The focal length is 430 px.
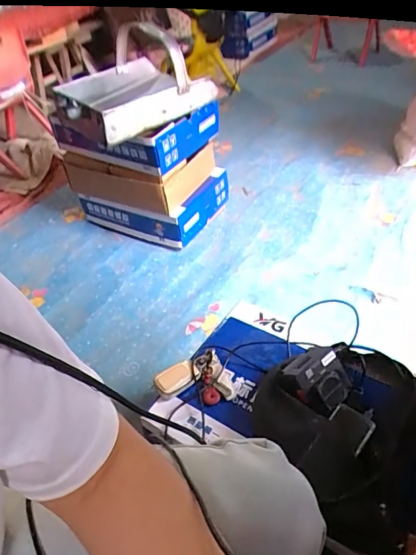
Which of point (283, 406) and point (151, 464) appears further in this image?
point (283, 406)

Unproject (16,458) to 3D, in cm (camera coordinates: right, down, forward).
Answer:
(-10.6, 10.0, 23.6)

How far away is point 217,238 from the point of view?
1332 mm

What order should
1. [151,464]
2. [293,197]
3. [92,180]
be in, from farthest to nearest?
[293,197] > [92,180] > [151,464]

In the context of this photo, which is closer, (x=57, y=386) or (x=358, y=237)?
(x=57, y=386)

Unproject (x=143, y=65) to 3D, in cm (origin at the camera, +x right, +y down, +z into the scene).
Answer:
(-20.0, -65.9, 132.2)

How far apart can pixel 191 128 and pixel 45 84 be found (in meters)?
1.236

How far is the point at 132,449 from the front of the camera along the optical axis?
300mm

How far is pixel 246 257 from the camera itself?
4.197ft

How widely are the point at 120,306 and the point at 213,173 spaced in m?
0.510

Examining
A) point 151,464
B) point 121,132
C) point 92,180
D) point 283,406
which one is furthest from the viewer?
point 92,180

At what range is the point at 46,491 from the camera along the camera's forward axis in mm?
266

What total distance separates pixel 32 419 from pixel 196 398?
1.353 feet

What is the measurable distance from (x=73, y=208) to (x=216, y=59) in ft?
3.757

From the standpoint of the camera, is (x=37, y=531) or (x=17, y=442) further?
(x=37, y=531)

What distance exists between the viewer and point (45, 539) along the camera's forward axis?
1.072 feet

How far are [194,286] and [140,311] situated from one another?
0.531 feet

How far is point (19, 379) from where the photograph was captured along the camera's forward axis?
23.5 cm

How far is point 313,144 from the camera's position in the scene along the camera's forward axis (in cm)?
159.7

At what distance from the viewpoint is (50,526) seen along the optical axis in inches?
13.00

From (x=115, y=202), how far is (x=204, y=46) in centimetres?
122.2

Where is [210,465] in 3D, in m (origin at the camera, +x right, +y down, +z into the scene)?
(0.002, 0.144, 0.326)

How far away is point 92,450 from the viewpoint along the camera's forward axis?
270 millimetres
